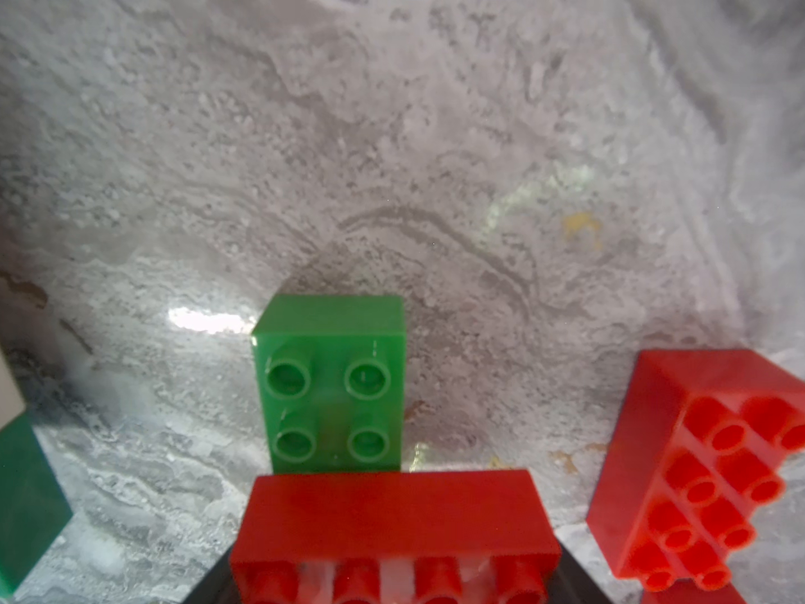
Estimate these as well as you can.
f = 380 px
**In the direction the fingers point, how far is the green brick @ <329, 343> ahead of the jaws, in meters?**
about 0.006 meters

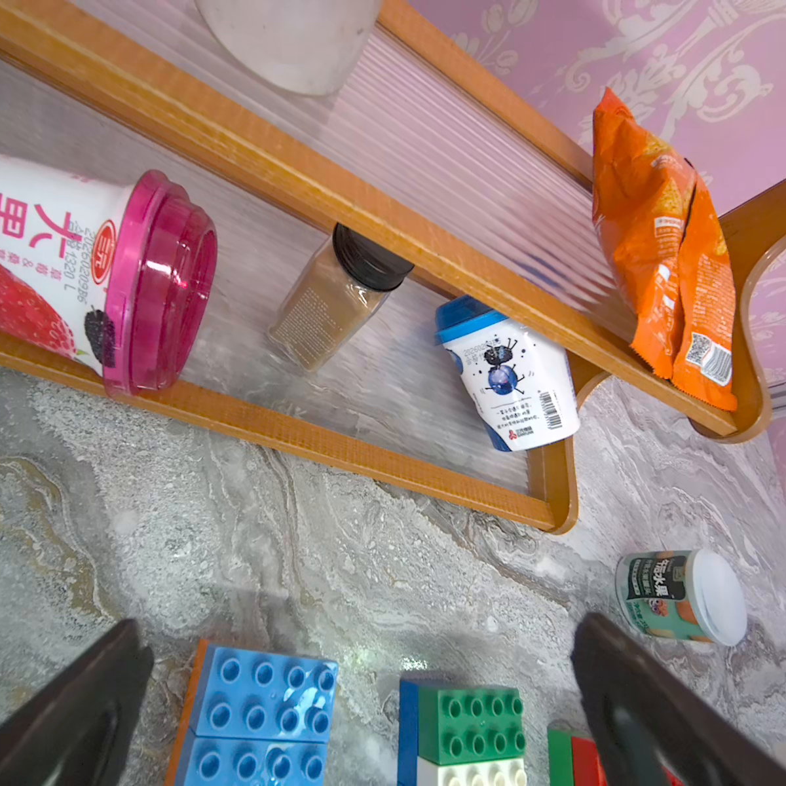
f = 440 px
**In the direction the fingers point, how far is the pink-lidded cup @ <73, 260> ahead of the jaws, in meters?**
about 0.113 meters

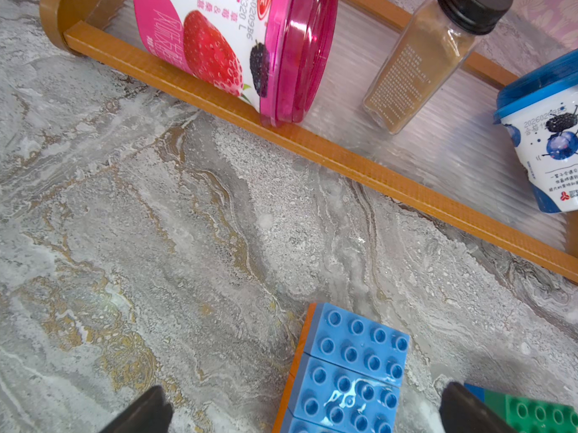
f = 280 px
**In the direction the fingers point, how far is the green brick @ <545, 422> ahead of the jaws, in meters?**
about 0.060 meters

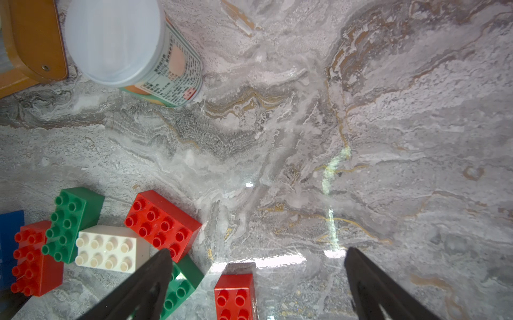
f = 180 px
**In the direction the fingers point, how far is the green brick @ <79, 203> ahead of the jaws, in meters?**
about 0.074 meters

